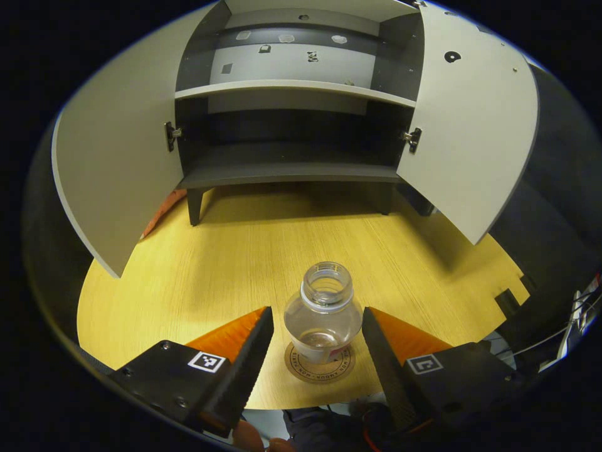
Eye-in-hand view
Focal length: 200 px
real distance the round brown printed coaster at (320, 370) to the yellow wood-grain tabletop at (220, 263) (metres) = 0.245
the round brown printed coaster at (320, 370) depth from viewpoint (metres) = 0.169
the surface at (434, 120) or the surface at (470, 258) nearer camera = surface at (434, 120)
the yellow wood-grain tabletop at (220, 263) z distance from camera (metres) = 0.321
